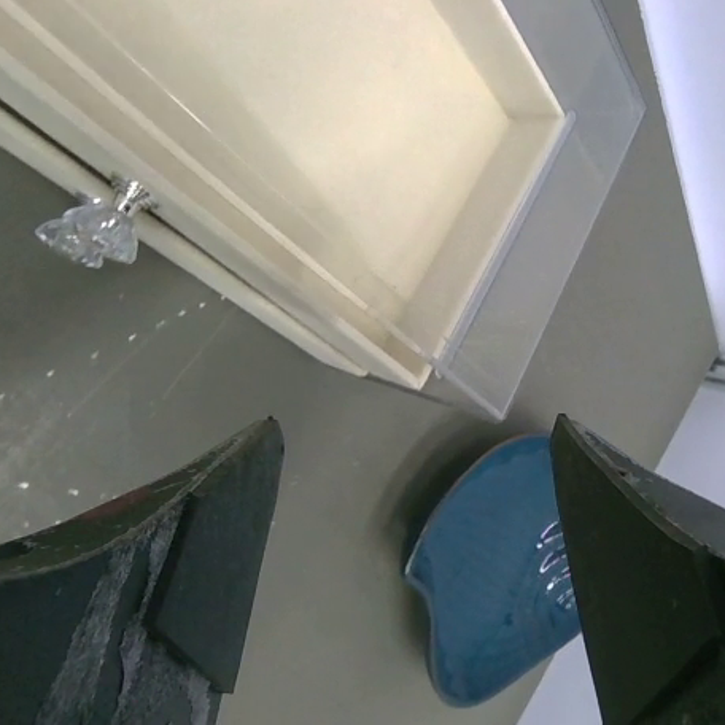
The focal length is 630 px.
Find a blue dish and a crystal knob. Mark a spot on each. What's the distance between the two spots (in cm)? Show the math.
Blue dish: pixel (485, 565), depth ≈ 37.9 cm
Crystal knob: pixel (93, 232), depth ≈ 15.6 cm
Gap across the image ≈ 20.0 cm
Depth gap = 37.9 - 15.6 = 22.3 cm
Straight-line distance = sqrt(gap across the image^2 + depth gap^2) = sqrt(20.0^2 + 22.3^2) = 30.0 cm
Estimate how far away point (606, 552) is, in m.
0.10
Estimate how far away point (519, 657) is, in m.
0.39
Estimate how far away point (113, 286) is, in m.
0.21
